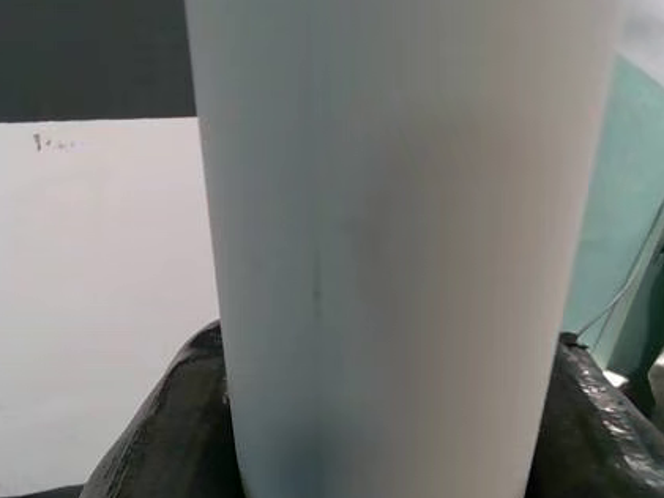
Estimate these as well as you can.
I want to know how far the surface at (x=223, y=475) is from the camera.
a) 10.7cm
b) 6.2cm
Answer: b
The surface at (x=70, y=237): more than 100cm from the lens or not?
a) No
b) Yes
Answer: a
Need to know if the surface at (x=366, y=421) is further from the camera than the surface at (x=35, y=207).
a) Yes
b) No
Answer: b
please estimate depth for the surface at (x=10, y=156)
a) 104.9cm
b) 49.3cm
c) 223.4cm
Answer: b
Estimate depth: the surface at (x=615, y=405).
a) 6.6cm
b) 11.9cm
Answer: a
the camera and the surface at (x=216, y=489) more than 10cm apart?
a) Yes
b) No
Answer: b
